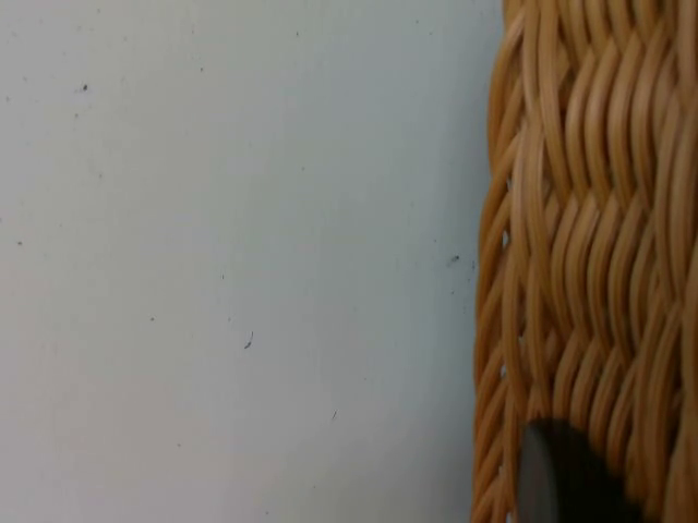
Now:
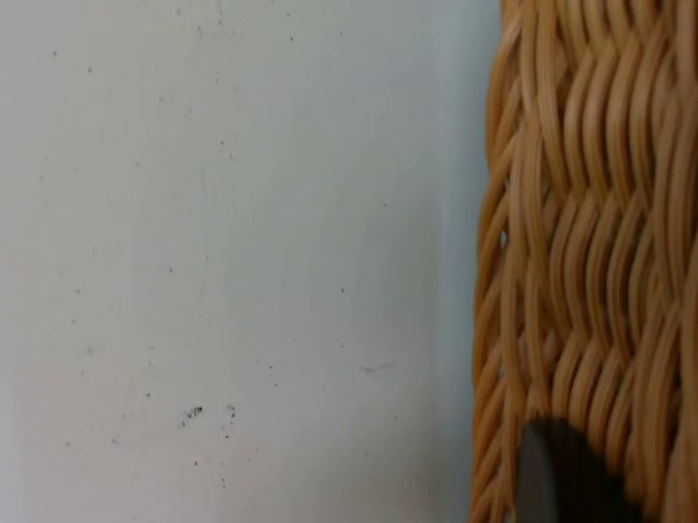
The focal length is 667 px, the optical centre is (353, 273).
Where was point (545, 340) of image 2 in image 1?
moved
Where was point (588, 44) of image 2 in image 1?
moved
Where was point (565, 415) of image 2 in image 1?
moved
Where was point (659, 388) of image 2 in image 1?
moved
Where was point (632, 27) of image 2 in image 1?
moved
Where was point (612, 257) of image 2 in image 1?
moved
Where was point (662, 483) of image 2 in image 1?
on the gripper
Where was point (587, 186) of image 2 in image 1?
moved
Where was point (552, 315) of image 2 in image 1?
moved
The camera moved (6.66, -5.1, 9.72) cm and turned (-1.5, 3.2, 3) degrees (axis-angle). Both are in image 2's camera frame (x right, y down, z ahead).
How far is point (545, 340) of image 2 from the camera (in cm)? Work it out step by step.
In image 1: it moved, so can't triangulate
Depth by eye ≈ 13.1 cm
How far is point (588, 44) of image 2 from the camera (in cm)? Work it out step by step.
In image 1: it moved, so can't triangulate
Depth by eye ≈ 11.8 cm
